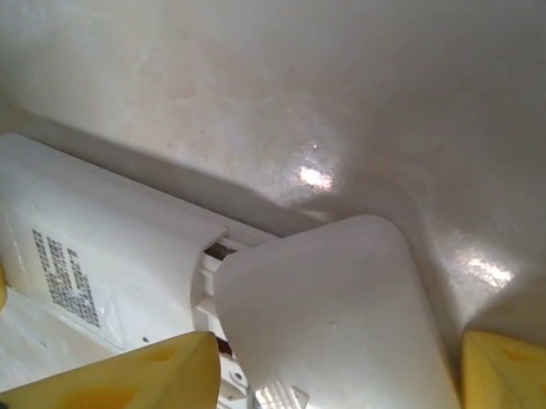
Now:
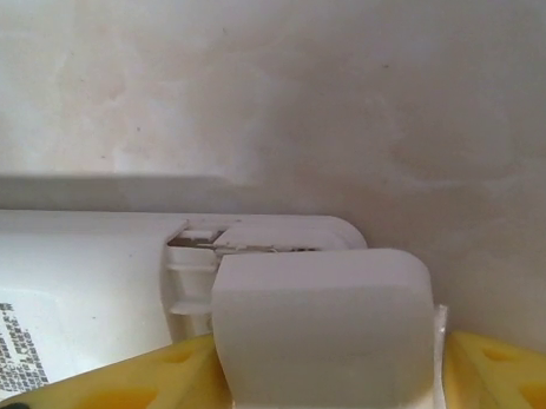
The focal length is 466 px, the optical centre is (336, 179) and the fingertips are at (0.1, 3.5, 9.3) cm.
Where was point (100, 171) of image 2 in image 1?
[165, 156]
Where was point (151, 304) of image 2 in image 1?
[182, 294]
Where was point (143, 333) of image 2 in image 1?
[172, 312]
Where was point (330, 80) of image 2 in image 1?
[383, 144]
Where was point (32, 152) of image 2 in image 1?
[112, 122]
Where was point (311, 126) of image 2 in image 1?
[355, 178]
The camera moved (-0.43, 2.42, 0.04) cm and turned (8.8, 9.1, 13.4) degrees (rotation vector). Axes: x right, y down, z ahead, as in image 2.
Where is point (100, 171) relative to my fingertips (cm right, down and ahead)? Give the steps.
In image 1: (165, 156)
Lens distortion: small
With the camera's turn undone = (165, 156) rotated by (-8.8, -9.1, -13.4) degrees = (81, 281)
Shift in y = 281 - 171 = 110 px
Pixels from centre = 281 - 179 = 102 px
Depth = (focal length × move down - pixels from centre × move ahead) / shift = (466 × 2.42 - 102 × 0.04) / 110 = (1127.72 - 4.08) / 110 = 1123.64 / 110 = 10.2 cm
Right of the camera = (x - centre x) × depth / focal length = (100 - 336) × 10.2 / 466 = -5.2 cm
Down from the camera = (y - centre y) × depth / focal length = (171 - 179) × 10.2 / 466 = -0.2 cm
Offset = (right, down, depth) - fingertips = (-5.2, -0.2, 10.2) - (0.1, 3.5, 9.3) = (-5.3, -3.7, 0.9) cm
Between the fingers? no
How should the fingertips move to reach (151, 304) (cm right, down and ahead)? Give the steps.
In image 1: (182, 294)
Lens distortion: small
With the camera's turn undone = (182, 294) rotated by (-8.8, -9.1, -13.4) degrees = (128, 431)
Shift in y = 431 - 304 = 127 px
Pixels from centre = 431 - 179 = 252 px
Depth = (focal length × move down - pixels from centre × move ahead) / shift = (466 × 2.42 - 252 × 0.04) / 127 = (1127.72 - 10.08) / 127 = 1117.64 / 127 = 8.8 cm
Right of the camera = (x - centre x) × depth / focal length = (151 - 336) × 8.8 / 466 = -3.5 cm
Down from the camera = (y - centre y) × depth / focal length = (304 - 179) × 8.8 / 466 = 2.4 cm
Offset = (right, down, depth) - fingertips = (-3.5, 2.4, 8.8) - (0.1, 3.5, 9.3) = (-3.6, -1.1, -0.5) cm
Between the fingers? maybe
